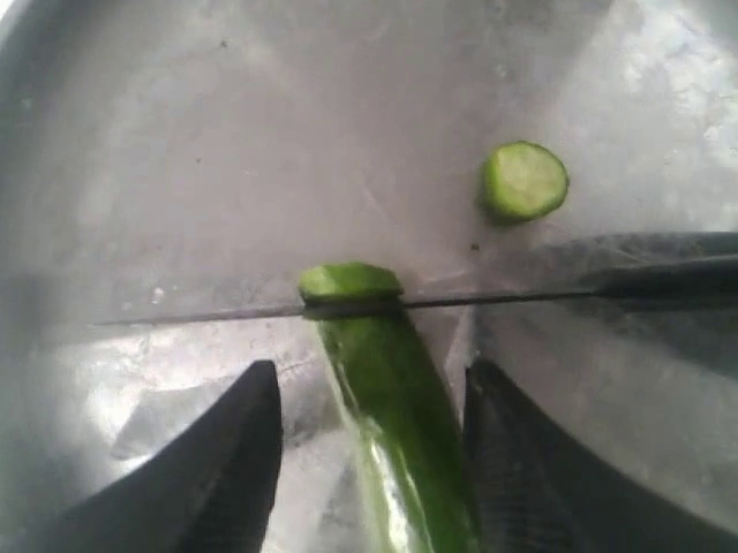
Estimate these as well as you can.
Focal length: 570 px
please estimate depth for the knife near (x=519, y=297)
Roughly 15.8 centimeters.

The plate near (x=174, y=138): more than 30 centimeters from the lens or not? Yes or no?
no

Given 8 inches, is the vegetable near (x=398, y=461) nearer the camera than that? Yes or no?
yes

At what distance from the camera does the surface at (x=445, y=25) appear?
16.4 centimeters, roughly.

